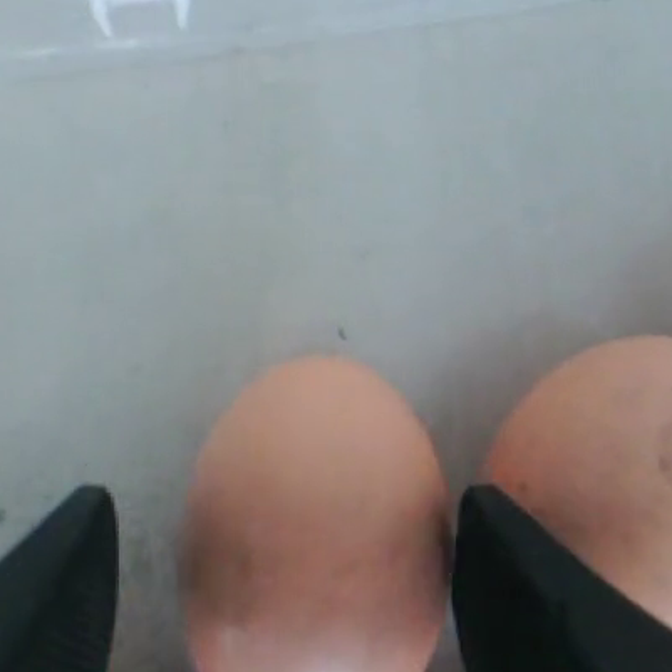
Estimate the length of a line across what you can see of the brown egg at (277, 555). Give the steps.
Actual size ≈ 3.9 cm
Edge pixels: (180, 551), (446, 563)
Size in the image = √((446 − 180)² + (563 − 551)²) = 266 px
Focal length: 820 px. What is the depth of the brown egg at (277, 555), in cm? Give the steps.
Distance from the camera = focal length × actual size ÷ size in the image = 820 × 3.9 ÷ 266 = 12.0 cm
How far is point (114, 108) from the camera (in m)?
0.15
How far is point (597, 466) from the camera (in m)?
0.12
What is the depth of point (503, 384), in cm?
16.2
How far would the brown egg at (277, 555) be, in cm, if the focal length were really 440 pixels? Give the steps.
Distance from the camera = focal length × actual size ÷ size in the image = 440 × 3.9 ÷ 266 = 6.5 cm
